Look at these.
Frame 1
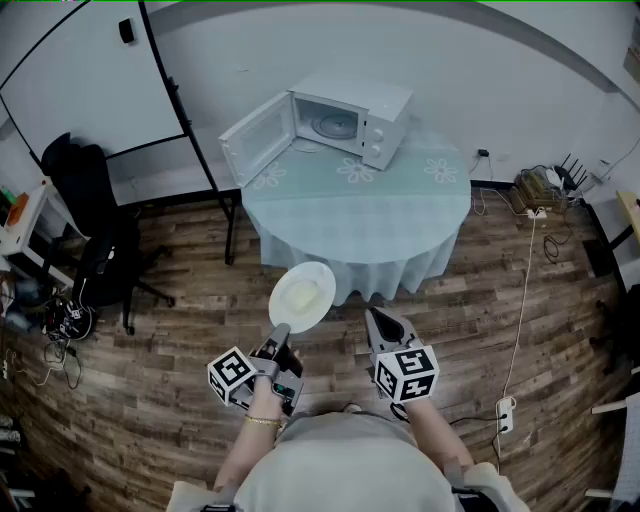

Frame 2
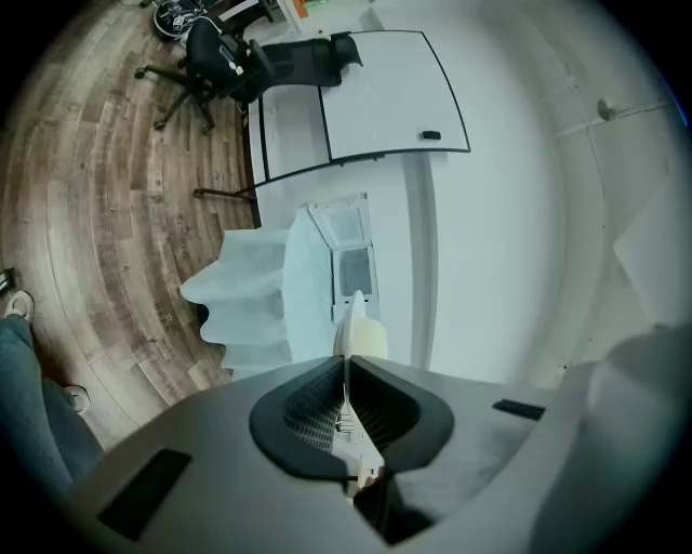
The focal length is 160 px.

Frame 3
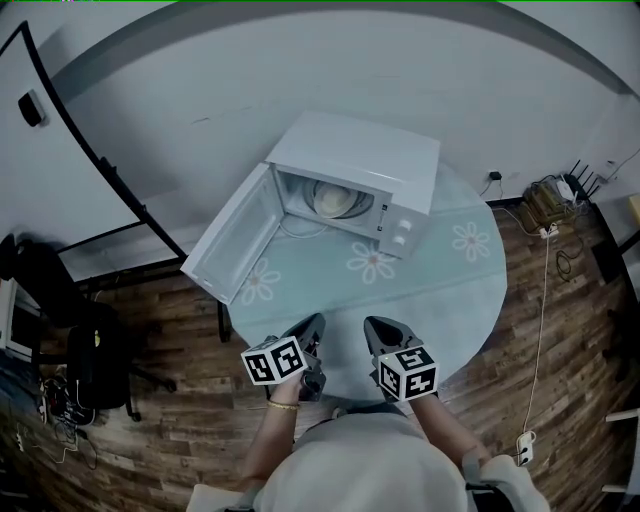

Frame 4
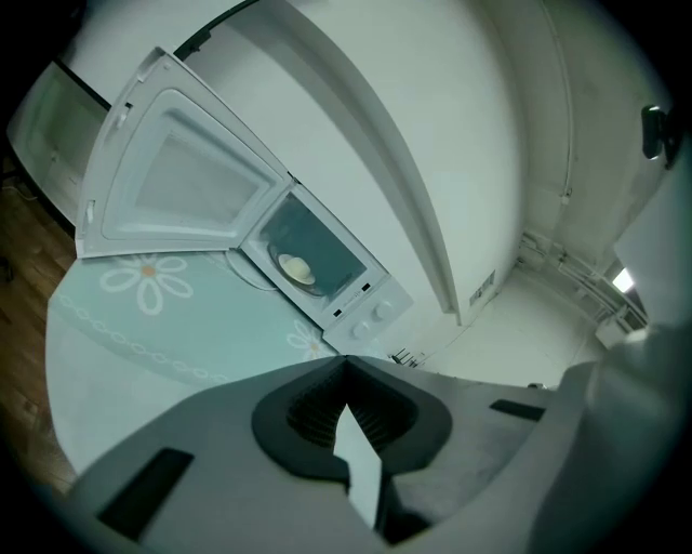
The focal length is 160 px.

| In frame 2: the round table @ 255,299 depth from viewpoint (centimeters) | 41.5 |
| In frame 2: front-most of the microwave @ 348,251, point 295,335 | point 295,335 |
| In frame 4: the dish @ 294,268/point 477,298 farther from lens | point 477,298 |
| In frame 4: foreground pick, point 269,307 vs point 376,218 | point 269,307 |
